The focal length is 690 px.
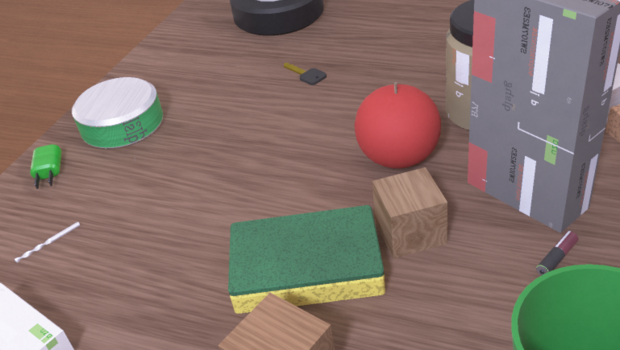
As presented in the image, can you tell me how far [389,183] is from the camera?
532 mm

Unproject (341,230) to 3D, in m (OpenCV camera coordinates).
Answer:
(0.024, 0.042, 0.523)

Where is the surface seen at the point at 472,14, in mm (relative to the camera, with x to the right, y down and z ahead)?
(141, -139, 598)

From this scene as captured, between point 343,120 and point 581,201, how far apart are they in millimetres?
244

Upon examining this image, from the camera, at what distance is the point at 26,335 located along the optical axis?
48.0 centimetres

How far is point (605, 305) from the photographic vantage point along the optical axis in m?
0.368

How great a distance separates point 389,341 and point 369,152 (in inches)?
6.99

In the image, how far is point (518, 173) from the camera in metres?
0.532

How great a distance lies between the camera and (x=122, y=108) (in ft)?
2.224

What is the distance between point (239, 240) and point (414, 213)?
134 millimetres

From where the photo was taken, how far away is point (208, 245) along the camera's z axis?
56.6cm

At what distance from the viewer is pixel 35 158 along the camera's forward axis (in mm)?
664

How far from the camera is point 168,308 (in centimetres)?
51.9

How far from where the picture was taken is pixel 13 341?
47.7 centimetres

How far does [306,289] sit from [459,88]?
0.242 metres

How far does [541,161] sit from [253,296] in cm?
23.3

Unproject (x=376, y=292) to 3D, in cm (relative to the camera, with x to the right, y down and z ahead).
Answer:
(4.8, 8.6, 49.9)

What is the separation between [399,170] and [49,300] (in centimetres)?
30.9
